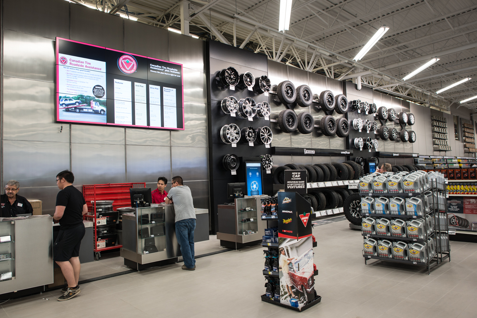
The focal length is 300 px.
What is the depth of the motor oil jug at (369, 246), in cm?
467.6
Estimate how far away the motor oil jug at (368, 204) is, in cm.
478.9
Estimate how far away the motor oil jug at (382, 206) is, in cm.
462.9
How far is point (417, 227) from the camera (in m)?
4.270
